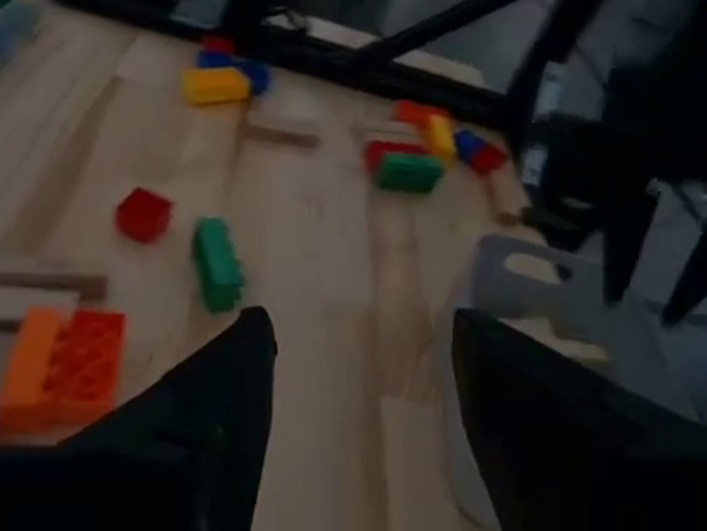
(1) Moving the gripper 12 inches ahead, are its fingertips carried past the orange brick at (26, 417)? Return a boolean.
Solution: true
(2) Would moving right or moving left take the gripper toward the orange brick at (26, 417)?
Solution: left
